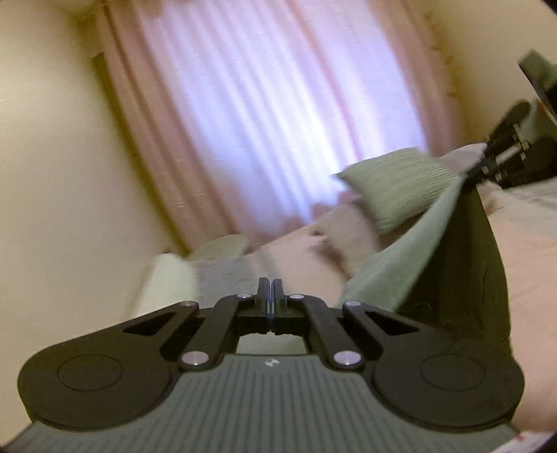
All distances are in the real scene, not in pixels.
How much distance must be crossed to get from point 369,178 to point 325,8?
1.358 m

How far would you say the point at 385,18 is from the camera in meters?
1.323

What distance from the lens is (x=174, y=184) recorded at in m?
1.680

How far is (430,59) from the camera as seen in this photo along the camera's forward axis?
1454 millimetres

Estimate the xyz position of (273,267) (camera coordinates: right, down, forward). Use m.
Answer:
(-0.009, 0.197, 1.185)

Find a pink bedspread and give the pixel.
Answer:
(522, 244)

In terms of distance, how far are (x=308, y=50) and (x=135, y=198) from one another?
1.469m

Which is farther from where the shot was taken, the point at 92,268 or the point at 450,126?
the point at 450,126

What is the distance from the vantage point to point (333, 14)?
131.4 cm

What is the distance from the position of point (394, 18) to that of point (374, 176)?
4.935 ft

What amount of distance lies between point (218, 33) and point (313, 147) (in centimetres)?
102.8

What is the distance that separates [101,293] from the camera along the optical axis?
76.3cm

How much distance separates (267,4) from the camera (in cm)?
128.3

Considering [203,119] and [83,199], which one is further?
[203,119]

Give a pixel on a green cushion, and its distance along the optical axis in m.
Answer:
(400, 184), 0.826 m

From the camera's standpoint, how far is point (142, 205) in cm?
148.6

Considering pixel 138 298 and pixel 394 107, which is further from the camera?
pixel 394 107

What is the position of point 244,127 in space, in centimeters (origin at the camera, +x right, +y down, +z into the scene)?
(-19.8, -62.7, 160.0)

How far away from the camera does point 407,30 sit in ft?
4.461
